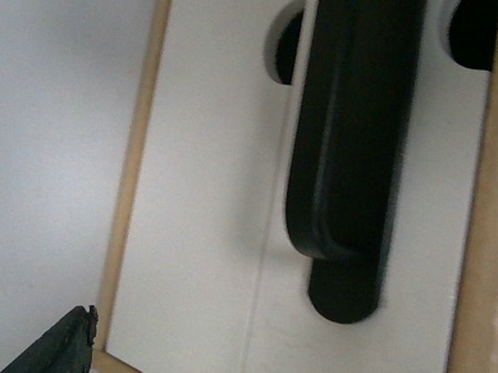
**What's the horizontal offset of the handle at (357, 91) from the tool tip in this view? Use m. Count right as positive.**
0.029

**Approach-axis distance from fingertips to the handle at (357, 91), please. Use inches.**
3.2

